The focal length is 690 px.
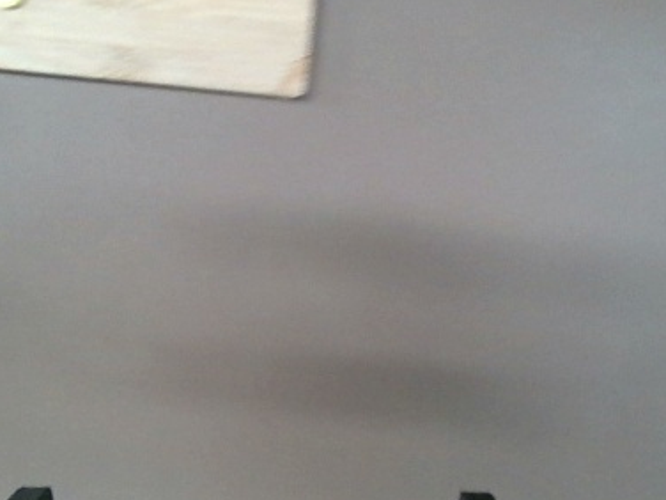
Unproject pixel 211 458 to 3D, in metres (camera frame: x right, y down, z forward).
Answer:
(-0.077, 0.131, 0.428)

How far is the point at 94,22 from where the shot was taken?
0.356m

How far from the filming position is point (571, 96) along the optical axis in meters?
0.401

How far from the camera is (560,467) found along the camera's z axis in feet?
1.484

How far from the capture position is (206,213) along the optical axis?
396 millimetres

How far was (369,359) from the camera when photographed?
1.392 feet

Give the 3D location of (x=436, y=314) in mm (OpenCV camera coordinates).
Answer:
(63, 40, 422)

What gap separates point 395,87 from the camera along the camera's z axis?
0.391 metres

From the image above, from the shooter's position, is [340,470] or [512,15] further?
[340,470]

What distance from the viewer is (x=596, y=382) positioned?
0.442 m

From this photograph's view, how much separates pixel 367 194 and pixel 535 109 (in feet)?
0.357

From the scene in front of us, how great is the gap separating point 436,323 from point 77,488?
248mm

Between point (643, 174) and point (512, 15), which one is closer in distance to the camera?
point (512, 15)

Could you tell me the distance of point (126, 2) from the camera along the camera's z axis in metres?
0.356

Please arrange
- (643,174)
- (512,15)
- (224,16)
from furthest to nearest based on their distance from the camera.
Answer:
1. (643,174)
2. (512,15)
3. (224,16)

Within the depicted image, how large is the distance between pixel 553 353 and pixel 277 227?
191mm

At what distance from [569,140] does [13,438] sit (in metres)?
0.381

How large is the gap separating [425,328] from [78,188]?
222 mm

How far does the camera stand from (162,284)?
0.402 metres

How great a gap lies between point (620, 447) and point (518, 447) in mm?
69

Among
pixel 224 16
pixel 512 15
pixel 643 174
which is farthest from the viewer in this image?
pixel 643 174

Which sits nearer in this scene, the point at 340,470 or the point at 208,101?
the point at 208,101

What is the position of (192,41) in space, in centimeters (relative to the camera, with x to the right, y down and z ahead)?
(-7.5, -11.1, 36.3)
